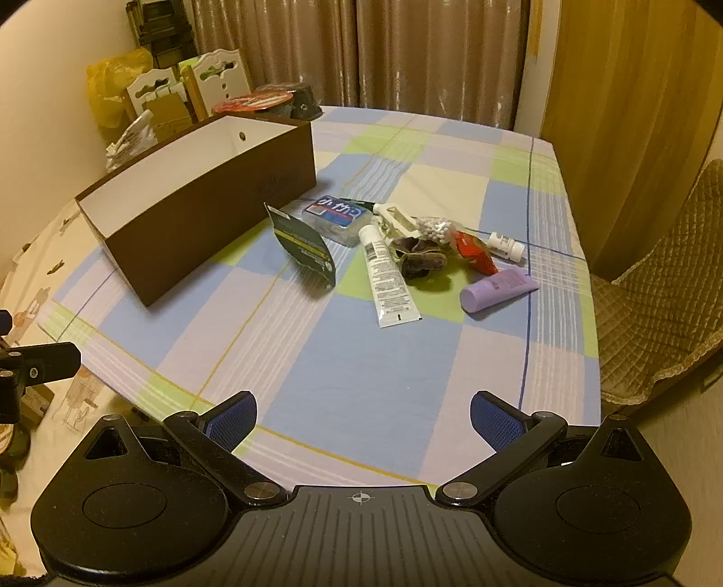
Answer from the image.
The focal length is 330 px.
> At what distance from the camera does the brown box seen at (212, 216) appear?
38.8 centimeters
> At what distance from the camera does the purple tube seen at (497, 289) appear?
33.6 centimeters
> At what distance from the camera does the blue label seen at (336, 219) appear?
41.3 centimeters
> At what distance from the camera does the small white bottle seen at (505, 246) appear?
38.5 centimeters
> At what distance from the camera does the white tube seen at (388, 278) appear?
36.4 centimeters
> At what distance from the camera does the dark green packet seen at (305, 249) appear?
35.7 centimeters
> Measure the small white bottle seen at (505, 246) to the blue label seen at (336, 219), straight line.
21.6 centimeters
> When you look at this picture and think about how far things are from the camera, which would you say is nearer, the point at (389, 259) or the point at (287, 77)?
The point at (389, 259)
